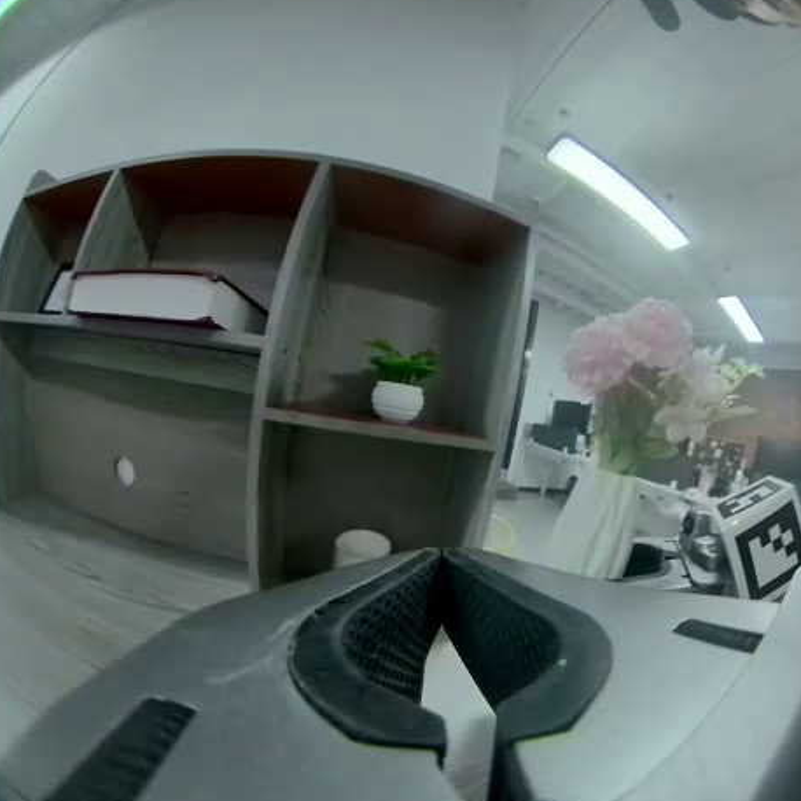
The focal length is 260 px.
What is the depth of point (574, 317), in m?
3.409
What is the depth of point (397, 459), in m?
0.397
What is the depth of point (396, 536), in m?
0.409
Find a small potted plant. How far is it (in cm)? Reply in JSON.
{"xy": [399, 385], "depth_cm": 30.5}
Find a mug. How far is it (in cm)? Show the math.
Pixel: (362, 546)
Edge pixels: (334, 552), (387, 538)
Apparent size = √((387 - 334)² + (552 - 538)²) = 55 px
Physical size ≈ 8.0 cm
Distance from the camera = focal length · physical size / apparent size = 260 · 8.0 / 55 = 37.8 cm
